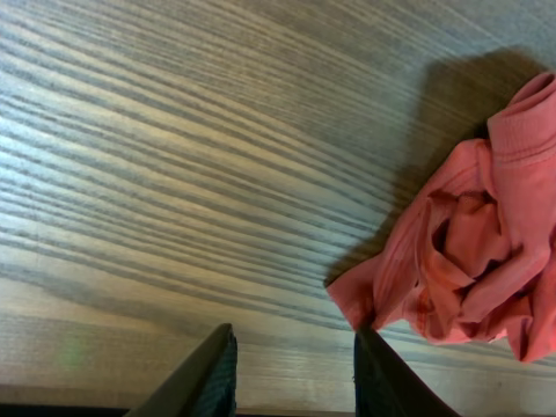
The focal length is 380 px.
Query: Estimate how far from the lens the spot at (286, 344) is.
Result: 26.0 cm
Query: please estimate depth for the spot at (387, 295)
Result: 22.9 cm
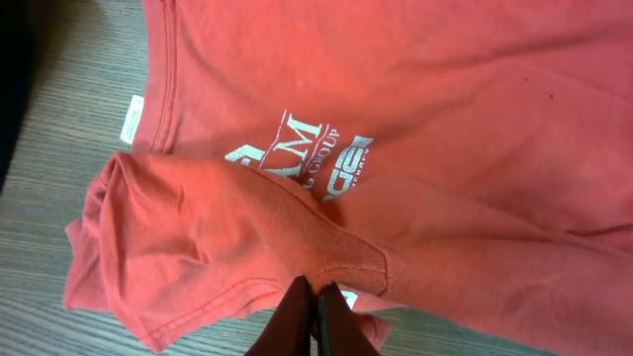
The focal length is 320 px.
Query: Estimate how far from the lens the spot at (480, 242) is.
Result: 20.2 cm
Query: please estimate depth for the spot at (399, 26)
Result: 20.5 cm
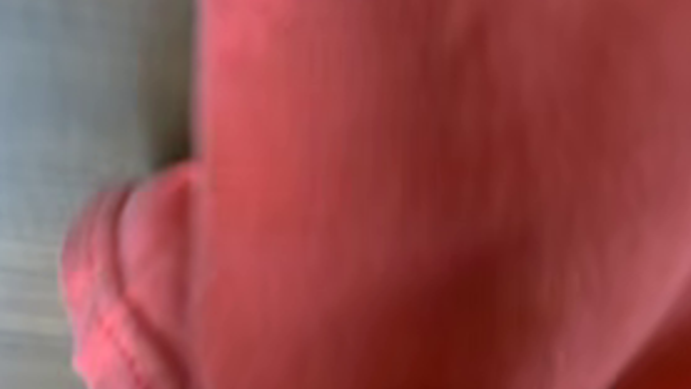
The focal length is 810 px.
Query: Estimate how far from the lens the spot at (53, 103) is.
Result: 18.8 cm
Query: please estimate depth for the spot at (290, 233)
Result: 19.6 cm
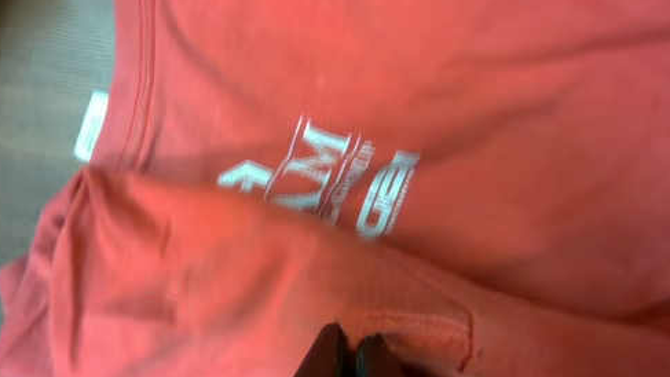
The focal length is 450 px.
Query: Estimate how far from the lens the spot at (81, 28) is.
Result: 23.5 cm
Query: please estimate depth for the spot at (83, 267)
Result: 21.6 cm
